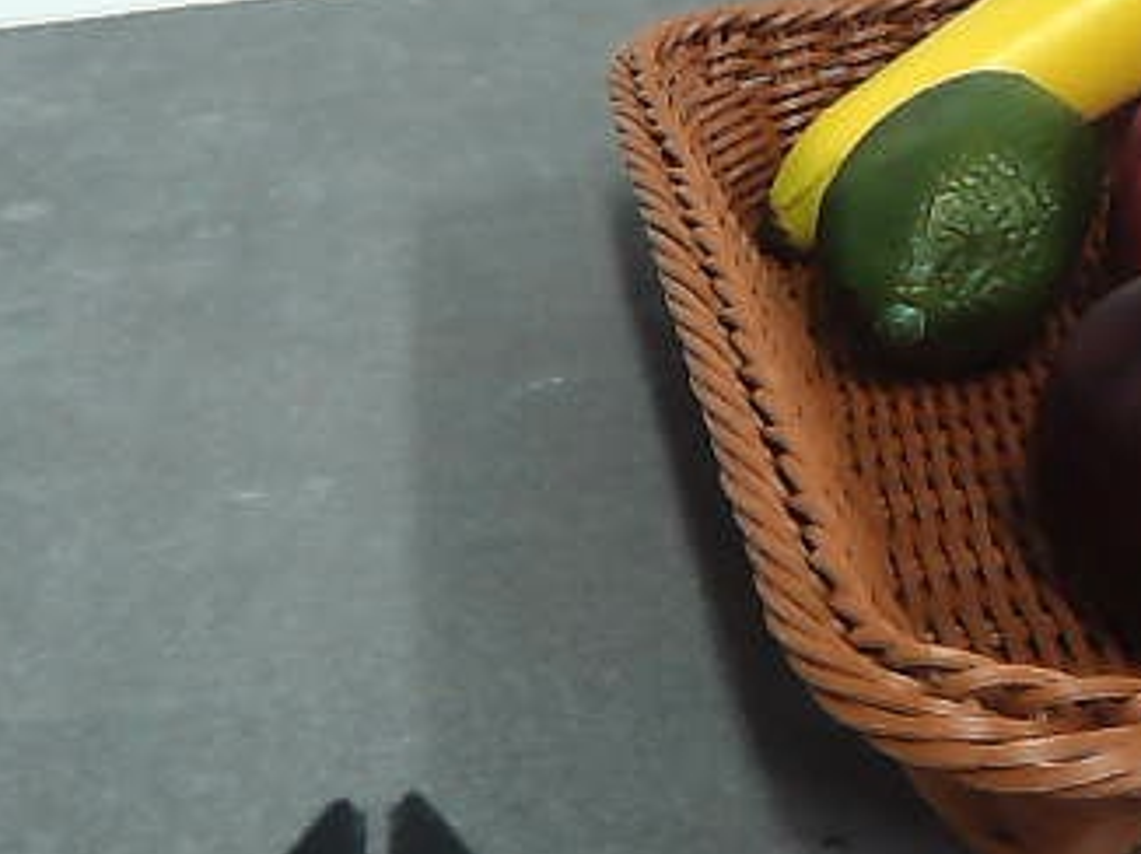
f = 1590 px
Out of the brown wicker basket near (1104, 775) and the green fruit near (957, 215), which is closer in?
I'd say the brown wicker basket.
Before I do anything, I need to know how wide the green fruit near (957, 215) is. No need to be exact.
5 centimeters wide.
